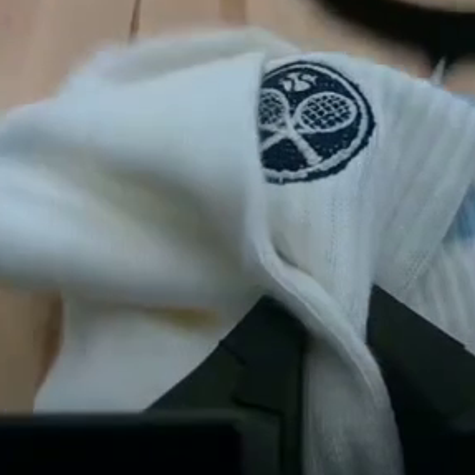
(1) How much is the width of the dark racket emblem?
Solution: About 2.2 centimeters
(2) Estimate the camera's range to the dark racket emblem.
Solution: About 10.7 centimeters
